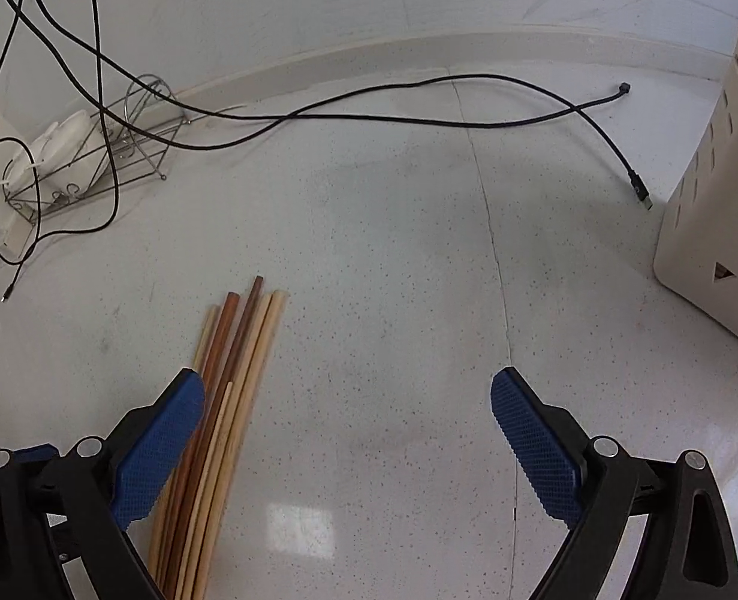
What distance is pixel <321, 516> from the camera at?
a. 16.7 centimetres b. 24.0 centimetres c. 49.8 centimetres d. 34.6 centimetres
a

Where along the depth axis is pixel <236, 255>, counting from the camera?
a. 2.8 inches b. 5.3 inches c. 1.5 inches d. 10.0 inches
d

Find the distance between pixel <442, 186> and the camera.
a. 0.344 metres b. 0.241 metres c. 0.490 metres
b

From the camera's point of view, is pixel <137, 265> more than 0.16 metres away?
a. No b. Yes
b

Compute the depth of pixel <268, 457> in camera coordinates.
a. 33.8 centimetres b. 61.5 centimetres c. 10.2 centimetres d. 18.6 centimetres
d

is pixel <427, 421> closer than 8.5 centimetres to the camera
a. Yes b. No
b

